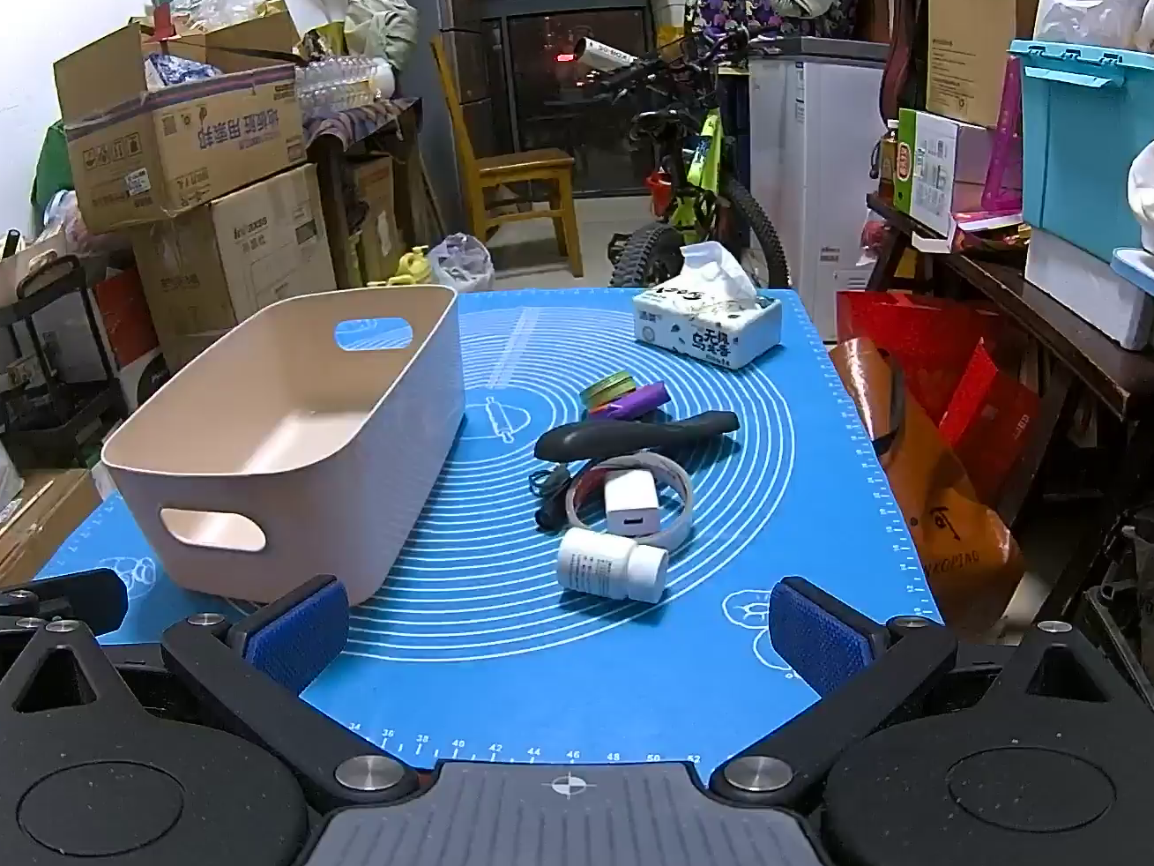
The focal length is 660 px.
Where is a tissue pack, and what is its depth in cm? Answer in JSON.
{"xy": [708, 328], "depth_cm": 63.8}
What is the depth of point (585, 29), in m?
2.902
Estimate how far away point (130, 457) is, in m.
0.393
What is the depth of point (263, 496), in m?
0.333
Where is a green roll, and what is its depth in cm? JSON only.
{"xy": [605, 385], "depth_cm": 55.7}
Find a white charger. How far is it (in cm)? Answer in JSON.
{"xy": [629, 504], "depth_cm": 43.8}
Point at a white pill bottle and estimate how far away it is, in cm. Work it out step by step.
Position in the image: (613, 564)
Endpoints: (558, 556), (665, 578)
Apparent size = sqrt((665 - 558)^2 + (578 - 556)^2) = 109 px
Actual size: about 6.4 cm
Distance = focal length * actual size / apparent size = 660 * 6.4 / 109 = 38.8 cm
